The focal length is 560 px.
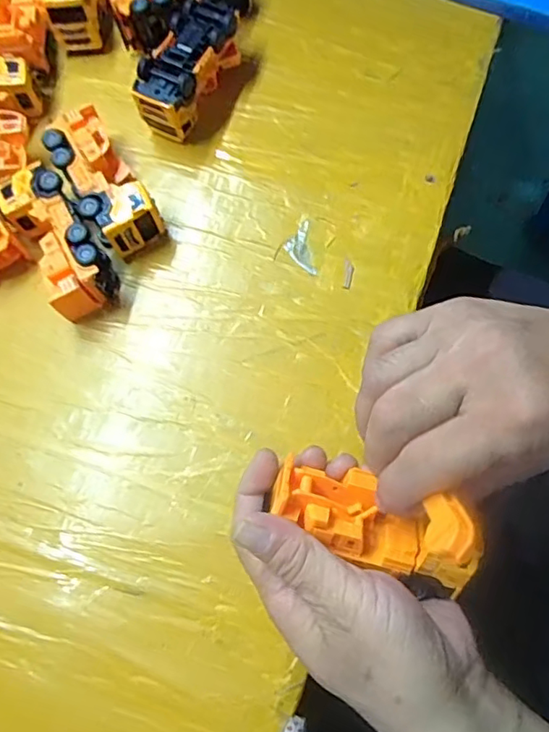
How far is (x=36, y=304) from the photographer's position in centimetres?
39.9

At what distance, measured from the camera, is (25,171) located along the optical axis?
0.392 m

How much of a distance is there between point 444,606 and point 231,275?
250 mm

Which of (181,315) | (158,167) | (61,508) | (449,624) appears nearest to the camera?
(449,624)

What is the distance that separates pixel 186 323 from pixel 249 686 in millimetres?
228

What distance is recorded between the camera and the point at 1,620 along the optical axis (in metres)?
0.330

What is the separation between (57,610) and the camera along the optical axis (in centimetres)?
32.8

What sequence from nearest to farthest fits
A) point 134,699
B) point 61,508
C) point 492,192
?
point 134,699, point 61,508, point 492,192

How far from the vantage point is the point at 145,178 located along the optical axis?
0.427 meters

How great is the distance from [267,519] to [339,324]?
6.61 inches

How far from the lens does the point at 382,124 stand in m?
0.431

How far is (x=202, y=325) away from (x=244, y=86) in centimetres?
20.0

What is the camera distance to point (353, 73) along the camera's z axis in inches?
17.70

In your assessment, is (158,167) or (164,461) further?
(158,167)

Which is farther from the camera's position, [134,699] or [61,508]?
[61,508]

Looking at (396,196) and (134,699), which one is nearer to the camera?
(134,699)

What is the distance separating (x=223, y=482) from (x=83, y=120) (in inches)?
10.64

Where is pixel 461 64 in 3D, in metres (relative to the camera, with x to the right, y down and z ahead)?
(0.146, -0.234, 0.441)

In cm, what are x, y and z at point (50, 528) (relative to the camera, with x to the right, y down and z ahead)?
(-13.8, 10.1, 34.6)

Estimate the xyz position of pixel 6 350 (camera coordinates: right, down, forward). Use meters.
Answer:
(-0.181, -0.010, 0.391)

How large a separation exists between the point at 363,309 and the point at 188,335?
119mm

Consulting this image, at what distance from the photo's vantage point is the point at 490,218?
1.265 m

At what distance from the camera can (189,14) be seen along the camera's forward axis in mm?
425
